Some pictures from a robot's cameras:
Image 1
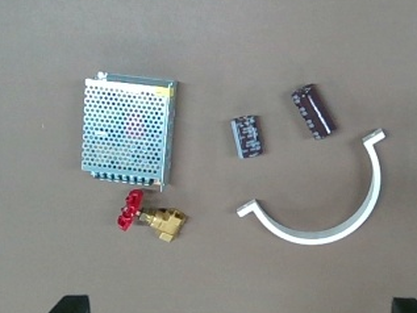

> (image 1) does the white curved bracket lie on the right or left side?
right
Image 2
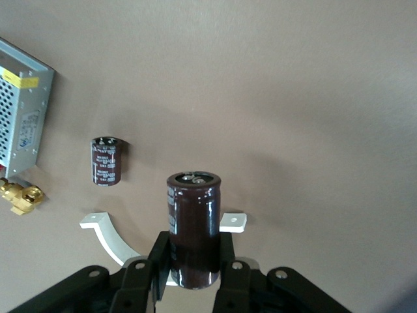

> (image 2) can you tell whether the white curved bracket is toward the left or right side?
left
